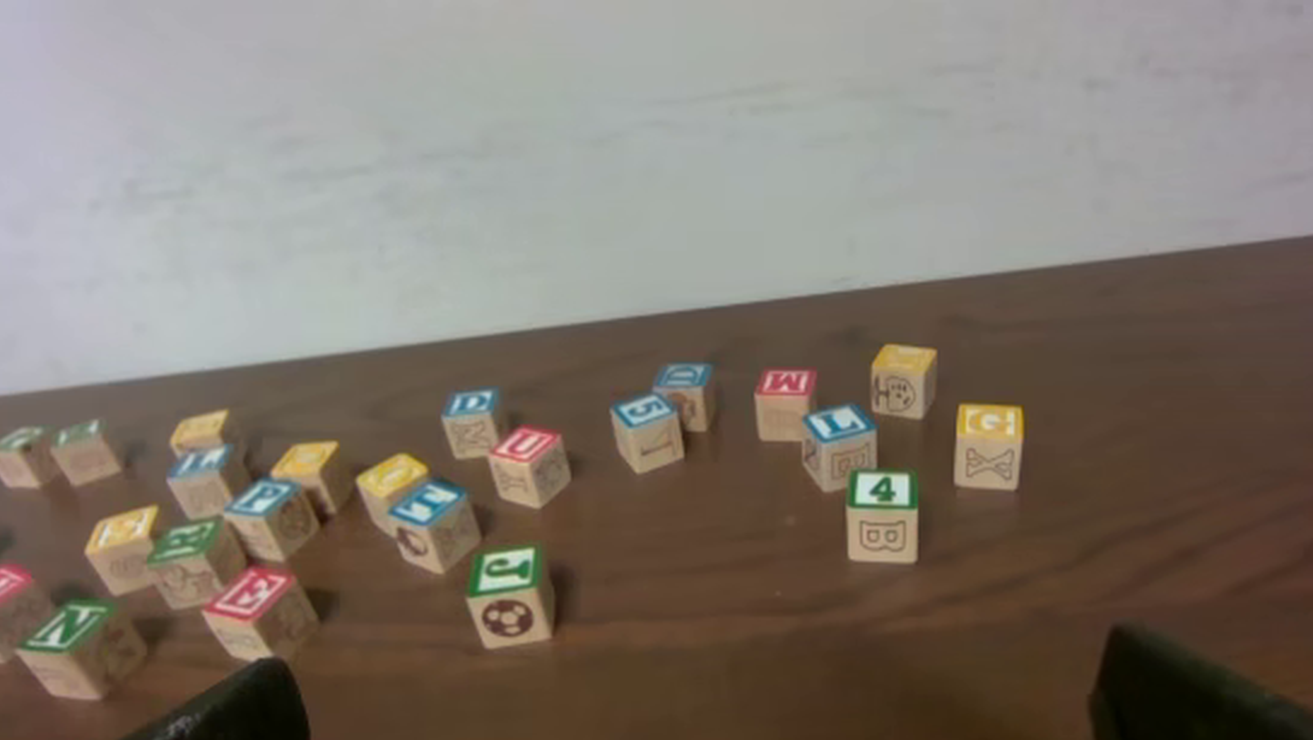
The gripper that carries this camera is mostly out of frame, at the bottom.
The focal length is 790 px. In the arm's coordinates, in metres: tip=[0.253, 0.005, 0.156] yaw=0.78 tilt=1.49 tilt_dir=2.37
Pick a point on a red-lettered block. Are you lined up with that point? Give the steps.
Red-lettered block: at (528, 459)
Spot straight below the gripper: below the image
Error right in the image ≈ -0.098 m
Error up in the image ≈ 0.281 m
Image right, in the arm's axes = (cos(yaw), sin(yaw)) = (cos(0.78), sin(0.78)) = (0.711, 0.703)
Image up, in the arm's axes = (-sin(yaw), cos(yaw)) = (-0.703, 0.711)
Move = error right × image right + error up × image up = -0.098 × (0.711, 0.703) + 0.281 × (-0.703, 0.711) = (-0.267, 0.131) m
New position = tip + move = (0.253, 0.005) + (-0.267, 0.131) = (-0.014, 0.136) m
Length of the move = √((-0.267)² + 0.131²) = 0.297 m
Lined up (within 0.02 m)? 0.297 ≥ 0.02, so no
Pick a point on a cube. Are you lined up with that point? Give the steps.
Cube: at (261, 615)
Spot straight below the gripper: below the image
Error right in the image ≈ -0.198 m
Error up in the image ≈ 0.182 m
Image right, in the arm's axes = (cos(yaw), sin(yaw)) = (cos(0.78), sin(0.78)) = (0.711, 0.703)
Image up, in the arm's axes = (-sin(yaw), cos(yaw)) = (-0.703, 0.711)
Move = error right × image right + error up × image up = -0.198 × (0.711, 0.703) + 0.182 × (-0.703, 0.711) = (-0.269, -0.010) m
New position = tip + move = (0.253, 0.005) + (-0.269, -0.010) = (-0.016, -0.005) m
Length of the move = √((-0.269)² + (-0.010)²) = 0.269 m
Lined up (within 0.02 m)? 0.269 ≥ 0.02, so no
